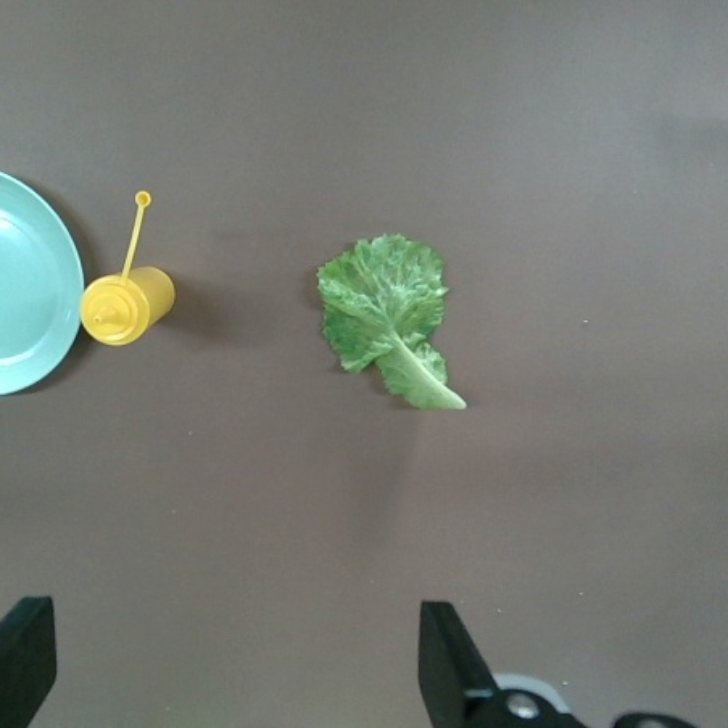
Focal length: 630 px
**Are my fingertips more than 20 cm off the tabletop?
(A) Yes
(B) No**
(A)

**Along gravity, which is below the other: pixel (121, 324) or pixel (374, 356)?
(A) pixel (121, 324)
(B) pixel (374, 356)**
(B)

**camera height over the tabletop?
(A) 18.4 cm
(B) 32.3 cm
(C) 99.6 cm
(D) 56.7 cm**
(D)

